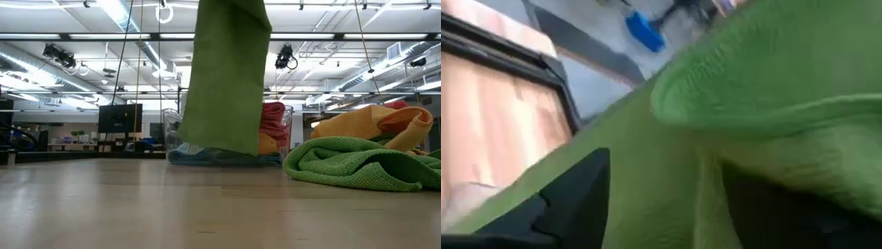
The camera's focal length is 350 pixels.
Please tell me the depth of the spot at column 603, row 20 as seen from the camera.
[1] 3.9 m
[2] 2.2 m
[3] 1.2 m
=> 1
Which one is deeper in the image, the spot at column 623, row 69 or the spot at column 782, row 149?
[1] the spot at column 623, row 69
[2] the spot at column 782, row 149
=> 1
Order the spot at column 581, row 180 and the spot at column 522, row 120 by distance to the camera: which is closest?
[1] the spot at column 581, row 180
[2] the spot at column 522, row 120
=> 1
Okay, the spot at column 563, row 36 versus the spot at column 635, row 26: which one's closer to the camera?
[1] the spot at column 635, row 26
[2] the spot at column 563, row 36
=> 2
need distance the spot at column 635, row 26 to the spot at column 522, row 120
[1] 7.9 m
[2] 4.0 m
=> 2
